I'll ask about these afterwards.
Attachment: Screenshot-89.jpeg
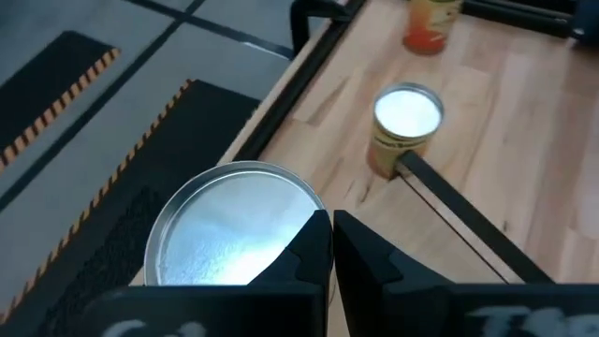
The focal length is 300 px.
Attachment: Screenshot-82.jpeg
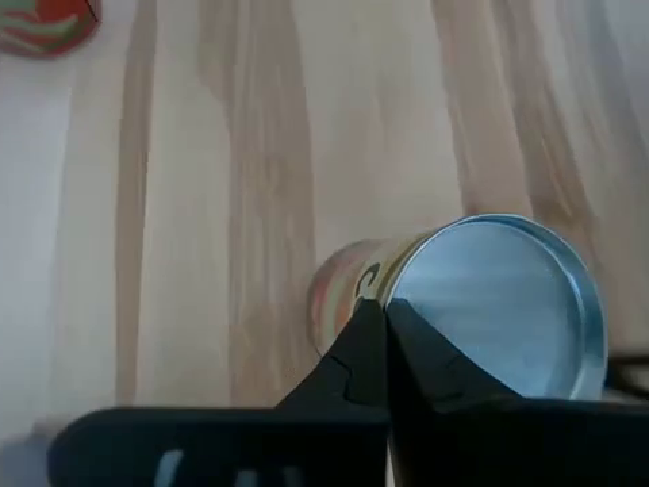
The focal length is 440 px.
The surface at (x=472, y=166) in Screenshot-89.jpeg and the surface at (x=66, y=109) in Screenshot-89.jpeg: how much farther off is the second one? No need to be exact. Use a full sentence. The additional distance from the camera to the surface at (x=66, y=109) in Screenshot-89.jpeg, beyond the surface at (x=472, y=166) in Screenshot-89.jpeg, is 1.3 m.
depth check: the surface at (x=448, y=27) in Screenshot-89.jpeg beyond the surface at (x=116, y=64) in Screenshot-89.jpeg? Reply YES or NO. NO.
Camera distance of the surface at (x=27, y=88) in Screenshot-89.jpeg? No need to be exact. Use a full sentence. The surface at (x=27, y=88) in Screenshot-89.jpeg is at a depth of 1.7 m.
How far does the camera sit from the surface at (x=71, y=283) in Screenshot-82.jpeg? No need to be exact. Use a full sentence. The camera depth at the surface at (x=71, y=283) in Screenshot-82.jpeg is 0.2 m.
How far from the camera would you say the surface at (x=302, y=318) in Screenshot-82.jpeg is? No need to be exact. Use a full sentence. Relative to the camera, the surface at (x=302, y=318) in Screenshot-82.jpeg sits at a depth of 0.2 m.
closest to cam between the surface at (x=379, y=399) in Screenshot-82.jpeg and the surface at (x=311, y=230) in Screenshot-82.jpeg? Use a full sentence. Checking the surface at (x=379, y=399) in Screenshot-82.jpeg against the surface at (x=311, y=230) in Screenshot-82.jpeg, the one with less depth is the surface at (x=379, y=399) in Screenshot-82.jpeg.
